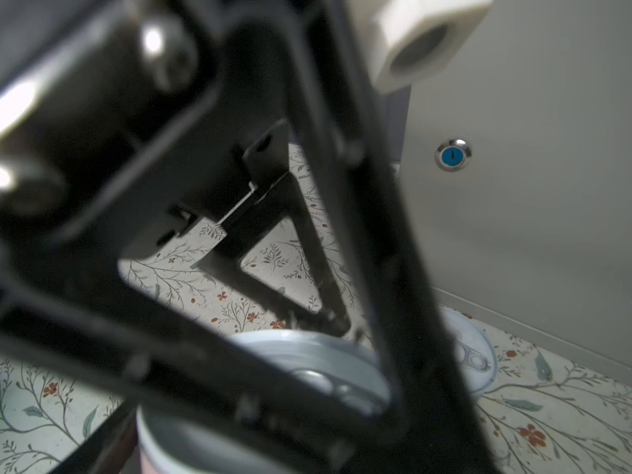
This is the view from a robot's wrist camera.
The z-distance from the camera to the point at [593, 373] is 0.290 meters.
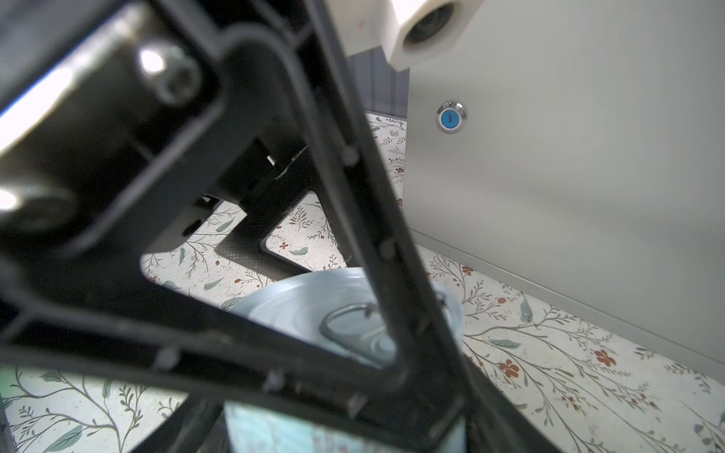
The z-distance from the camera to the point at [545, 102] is 0.179 meters.
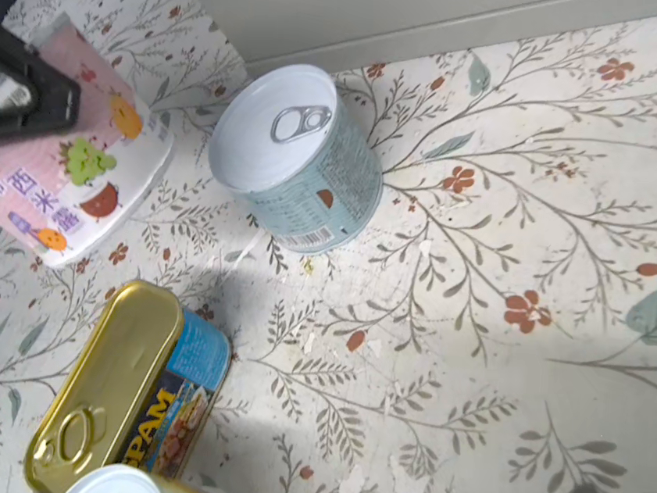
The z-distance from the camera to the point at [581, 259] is 0.227 meters.
